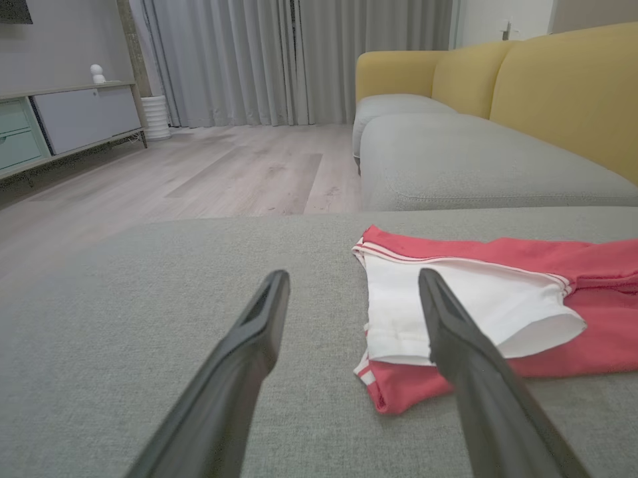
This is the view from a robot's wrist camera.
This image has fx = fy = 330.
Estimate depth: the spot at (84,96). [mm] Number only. 2128
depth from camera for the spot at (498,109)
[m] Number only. 1.378
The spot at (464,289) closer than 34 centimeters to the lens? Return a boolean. True
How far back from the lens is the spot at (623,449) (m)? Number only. 0.143
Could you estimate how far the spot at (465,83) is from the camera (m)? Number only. 1.748
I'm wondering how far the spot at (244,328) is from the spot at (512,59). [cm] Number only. 162.9
